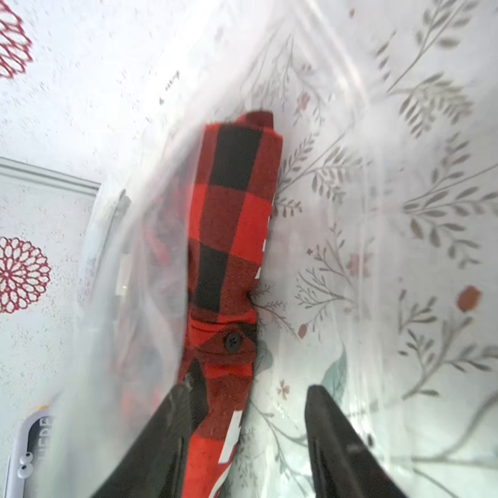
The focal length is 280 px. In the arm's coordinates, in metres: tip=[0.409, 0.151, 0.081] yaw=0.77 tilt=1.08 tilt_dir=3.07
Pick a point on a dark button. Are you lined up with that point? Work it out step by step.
Dark button: pixel (233, 341)
Spot straight below the gripper: (361, 379)
Error right in the image ≈ -0.079 m
Error up in the image ≈ 0.014 m
Image right, in the arm's axes = (cos(yaw), sin(yaw)) = (cos(0.77), sin(0.77)) = (0.718, 0.696)
Image up, in the arm's axes = (-sin(yaw), cos(yaw)) = (-0.696, 0.718)
Move = error right * image right + error up * image up = -0.079 * (0.718, 0.696) + 0.014 * (-0.696, 0.718) = (-0.066, -0.045) m
Goal = tip + move = (0.409, 0.151) + (-0.066, -0.045) = (0.343, 0.106) m
Length of the move = sqrt((-0.066)^2 + (-0.045)^2) = 0.080 m
Lined up (within 0.02 m)? 0.080 >= 0.02, so no
